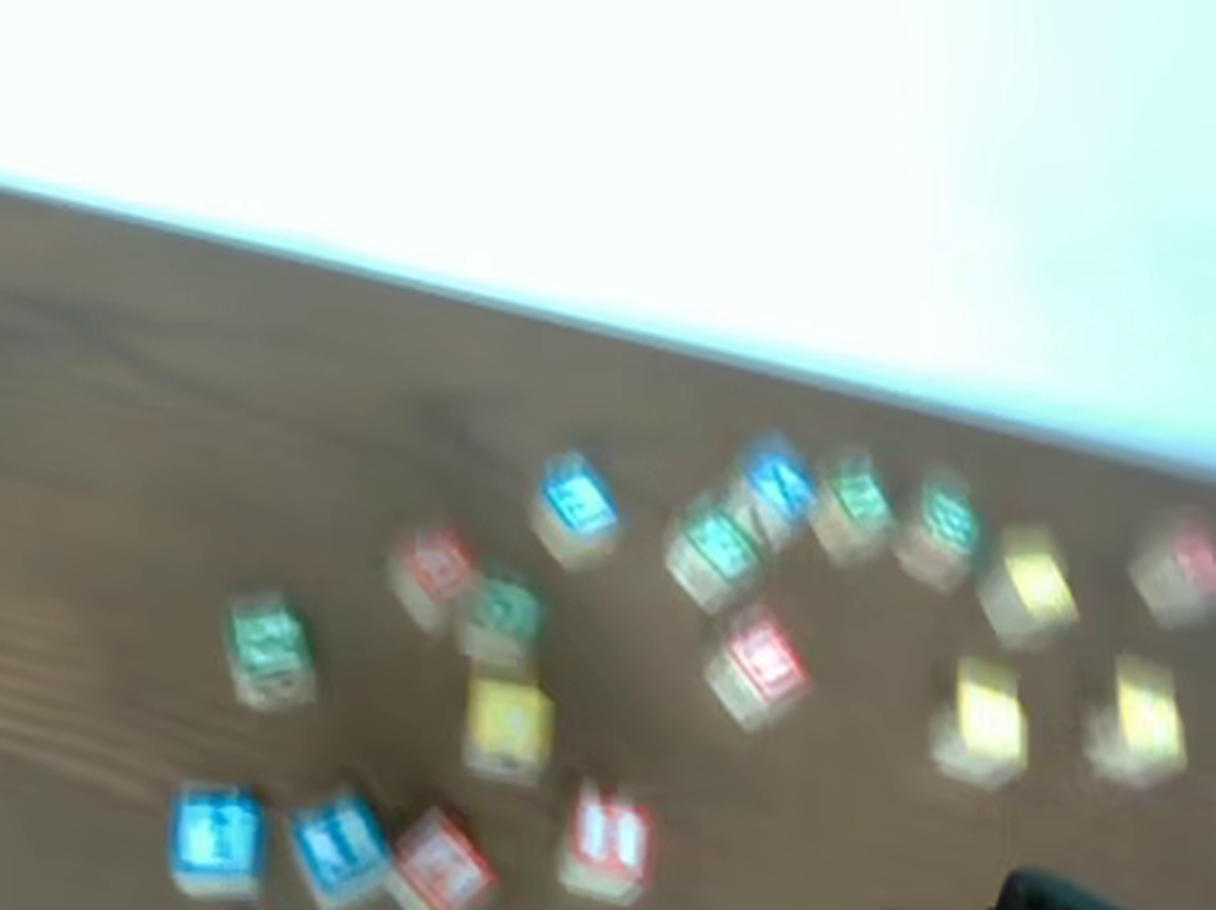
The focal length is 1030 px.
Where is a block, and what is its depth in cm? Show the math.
Location: (218, 813)
Edge pixels: (171, 840), (263, 840)
Size in pixels = 263 - 171 = 92 px
Actual size ≈ 3.5 cm
Depth = focal length * actual size / size in pixels = 1030 * 3.5 / 92 = 39.2 cm
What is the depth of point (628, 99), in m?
0.52
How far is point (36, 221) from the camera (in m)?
0.61
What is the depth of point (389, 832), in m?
0.44
